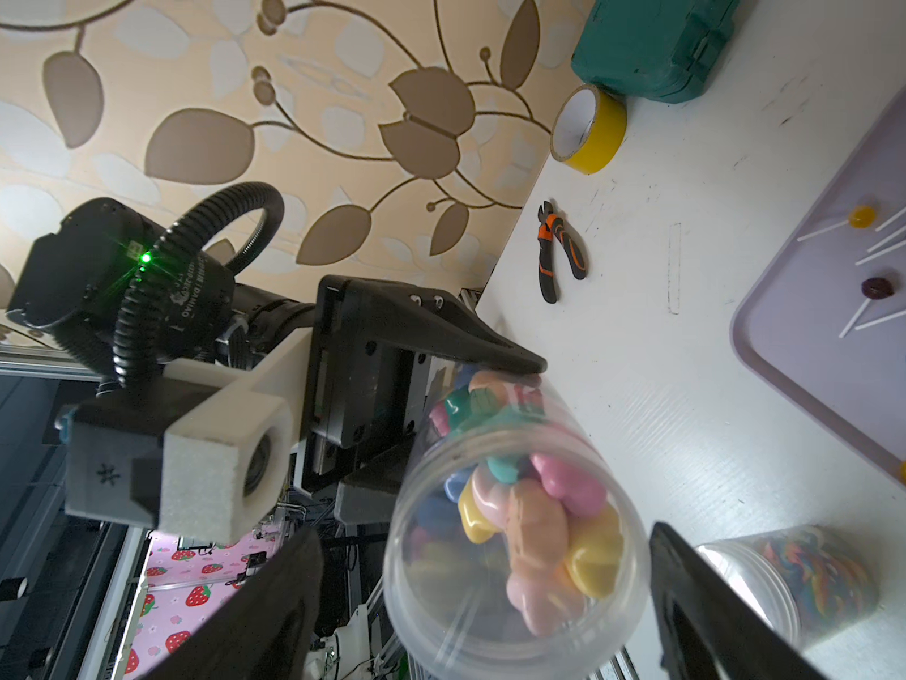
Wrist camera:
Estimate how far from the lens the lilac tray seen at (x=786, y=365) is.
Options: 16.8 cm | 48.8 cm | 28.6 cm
28.6 cm
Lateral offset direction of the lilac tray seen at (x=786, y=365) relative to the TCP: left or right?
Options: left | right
right
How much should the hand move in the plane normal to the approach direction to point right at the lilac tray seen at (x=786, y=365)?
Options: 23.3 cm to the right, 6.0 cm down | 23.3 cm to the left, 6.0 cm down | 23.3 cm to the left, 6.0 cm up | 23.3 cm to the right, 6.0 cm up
23.3 cm to the right, 6.0 cm down
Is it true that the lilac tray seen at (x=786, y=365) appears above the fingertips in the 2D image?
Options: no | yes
yes
